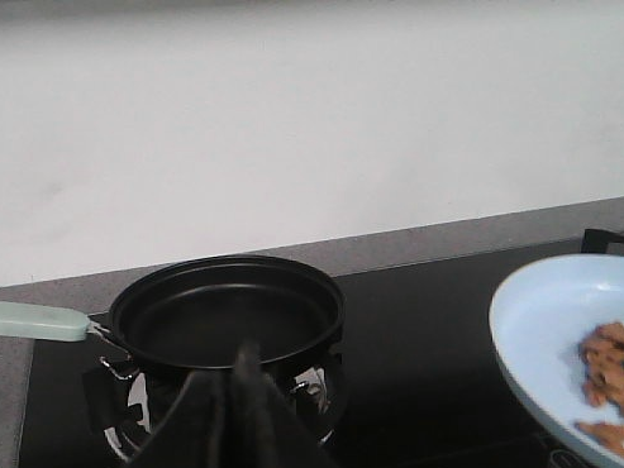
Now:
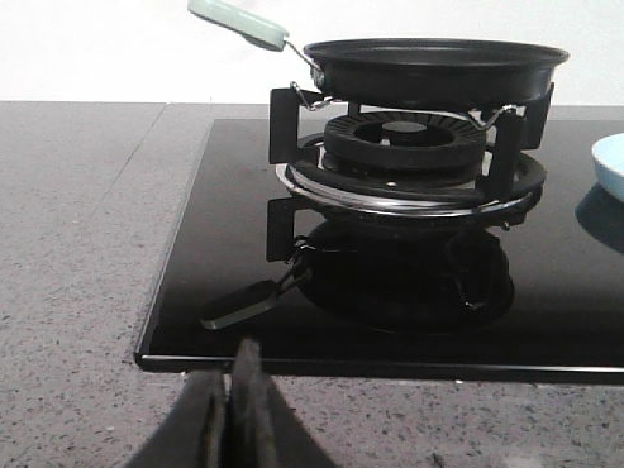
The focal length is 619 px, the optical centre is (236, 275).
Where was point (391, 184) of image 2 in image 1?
hidden
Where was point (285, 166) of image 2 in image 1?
[111, 430]
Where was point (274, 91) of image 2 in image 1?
[84, 375]
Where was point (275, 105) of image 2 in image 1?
[87, 383]
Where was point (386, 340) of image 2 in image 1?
out of view
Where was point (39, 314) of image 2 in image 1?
out of view
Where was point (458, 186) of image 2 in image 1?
hidden
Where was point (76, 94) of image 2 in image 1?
out of view
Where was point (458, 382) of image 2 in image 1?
out of view
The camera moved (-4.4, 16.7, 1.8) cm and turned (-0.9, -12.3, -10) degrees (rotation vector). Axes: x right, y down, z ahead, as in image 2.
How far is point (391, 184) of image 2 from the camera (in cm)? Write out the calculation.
Same point in image 1: hidden, so can't triangulate
Estimated depth ≈ 39.3 cm
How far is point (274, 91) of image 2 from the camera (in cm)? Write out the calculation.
Same point in image 1: (84, 375)
Lens distortion: small
Corrected for the turn = (84, 375) rotated by (0.9, 12.3, 10) degrees = (206, 347)
Disparity in y = 347 − 91 = 256 px
Pixels from centre = 347 − 275 = 72 px
Depth = (focal length × move down − pixels from centre × move ahead) / disparity = (619 × 16.7 − 72 × 1.8) / 256 = (10337.3 − 129.6) / 256 = 10207.7 / 256 = 39.9 cm
